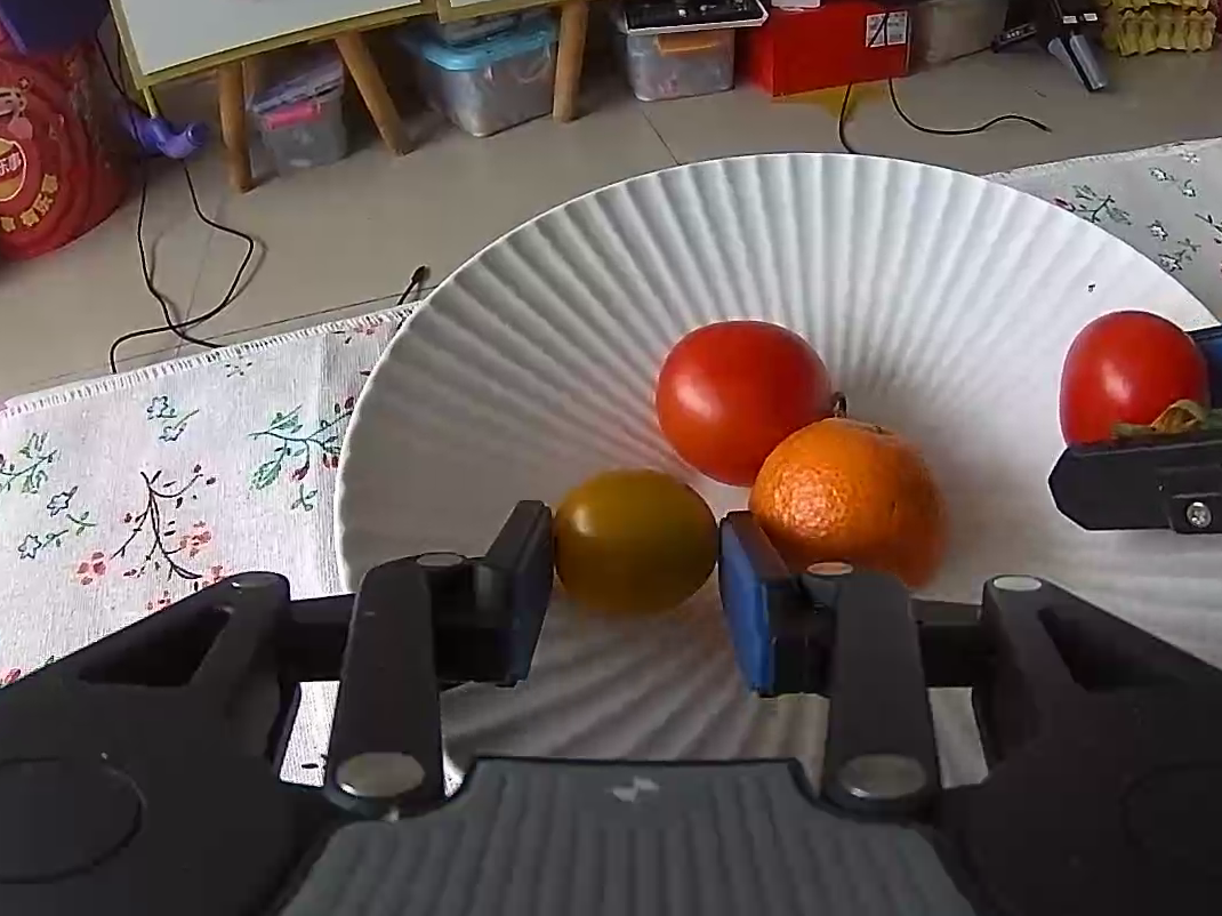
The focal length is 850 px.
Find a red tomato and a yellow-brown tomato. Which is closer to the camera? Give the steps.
Red tomato: pixel (742, 399), depth ≈ 17.4 cm
Yellow-brown tomato: pixel (634, 539), depth ≈ 13.6 cm
Depths: 13.6 < 17.4
Closer to the camera: yellow-brown tomato
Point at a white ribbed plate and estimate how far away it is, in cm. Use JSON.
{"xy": [889, 236], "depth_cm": 22.4}
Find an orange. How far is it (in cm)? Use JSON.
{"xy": [849, 499], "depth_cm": 14.2}
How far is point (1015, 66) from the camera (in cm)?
113.0
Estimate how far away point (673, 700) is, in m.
0.138
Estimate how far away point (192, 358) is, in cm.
24.7
